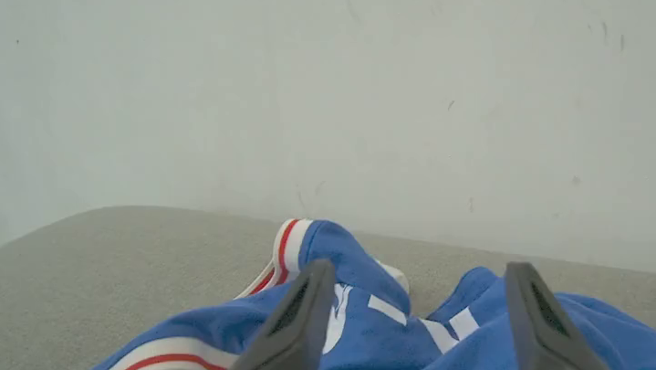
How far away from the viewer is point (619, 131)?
44.1 centimetres

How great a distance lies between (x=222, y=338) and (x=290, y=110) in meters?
0.43

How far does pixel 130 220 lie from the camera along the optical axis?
618 mm

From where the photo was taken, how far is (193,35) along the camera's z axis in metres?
0.70

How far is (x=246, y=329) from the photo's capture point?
0.926 ft

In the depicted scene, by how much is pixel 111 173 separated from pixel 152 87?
9.07 inches

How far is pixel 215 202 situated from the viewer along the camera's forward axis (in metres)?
0.81

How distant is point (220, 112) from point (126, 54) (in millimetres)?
177

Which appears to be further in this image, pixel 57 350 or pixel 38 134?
pixel 38 134

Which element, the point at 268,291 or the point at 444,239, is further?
the point at 444,239

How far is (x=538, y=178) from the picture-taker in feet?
1.66

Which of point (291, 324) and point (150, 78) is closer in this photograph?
point (291, 324)

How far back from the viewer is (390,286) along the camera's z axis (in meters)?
0.27

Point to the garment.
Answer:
(423,364)

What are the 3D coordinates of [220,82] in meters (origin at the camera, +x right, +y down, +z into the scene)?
(-0.147, -0.142, 0.708)

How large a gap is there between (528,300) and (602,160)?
0.46 meters

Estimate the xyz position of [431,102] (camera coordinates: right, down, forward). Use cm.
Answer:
(12.4, -10.0, 54.7)

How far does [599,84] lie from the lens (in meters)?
0.44
